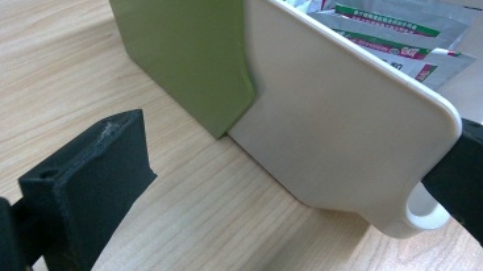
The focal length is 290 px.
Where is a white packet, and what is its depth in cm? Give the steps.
Pixel: (420, 23)
Edges: (397, 31), (404, 8)
Apparent span = sqrt((404 - 397)^2 + (31 - 8)^2) = 24 px
Actual span ≈ 1.3 cm
Depth = focal length * actual span / apparent span = 290 * 1.3 / 24 = 15.7 cm
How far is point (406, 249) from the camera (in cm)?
15.9
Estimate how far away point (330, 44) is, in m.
0.079
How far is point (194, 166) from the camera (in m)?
0.183
